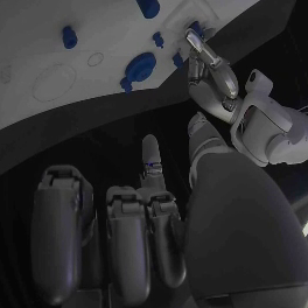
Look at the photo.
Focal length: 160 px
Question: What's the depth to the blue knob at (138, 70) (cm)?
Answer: Close to 27.2 centimeters.

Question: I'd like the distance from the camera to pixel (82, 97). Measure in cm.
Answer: About 26.6 centimeters from the camera.

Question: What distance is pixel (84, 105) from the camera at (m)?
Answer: Pixel (84, 105) sits about 0.301 meters away.

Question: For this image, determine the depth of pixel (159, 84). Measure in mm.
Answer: 431 millimeters, roughly.

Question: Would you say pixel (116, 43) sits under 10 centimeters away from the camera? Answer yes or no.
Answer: no

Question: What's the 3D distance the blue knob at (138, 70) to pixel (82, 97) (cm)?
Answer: 10.6 centimeters or so.

